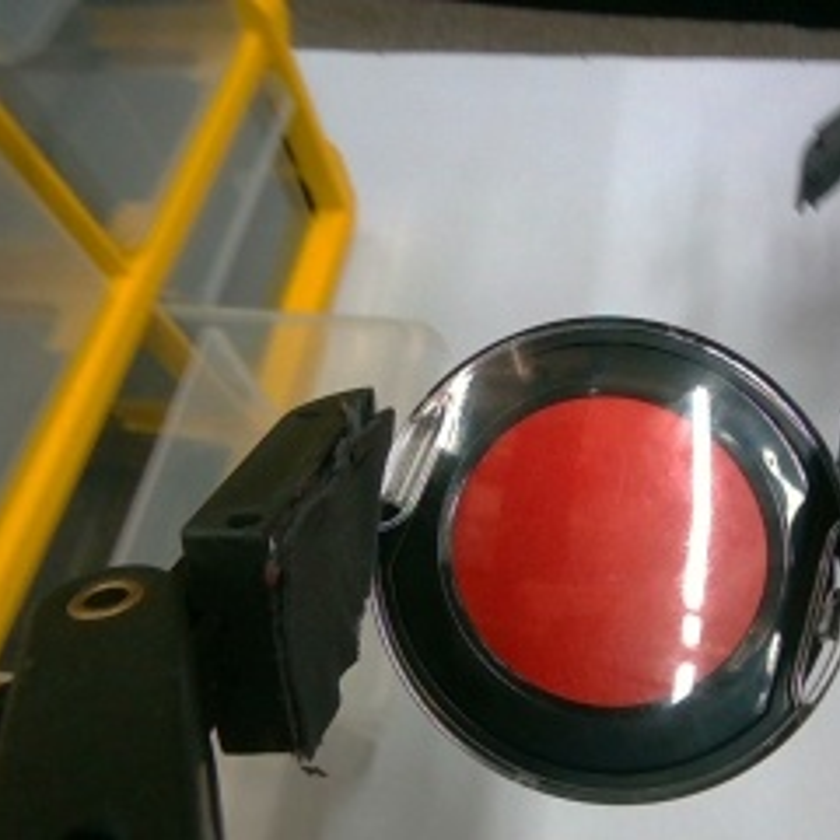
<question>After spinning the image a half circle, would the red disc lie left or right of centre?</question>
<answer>left</answer>
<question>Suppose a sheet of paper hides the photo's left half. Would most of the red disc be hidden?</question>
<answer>no</answer>
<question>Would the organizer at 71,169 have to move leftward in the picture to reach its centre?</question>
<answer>no</answer>
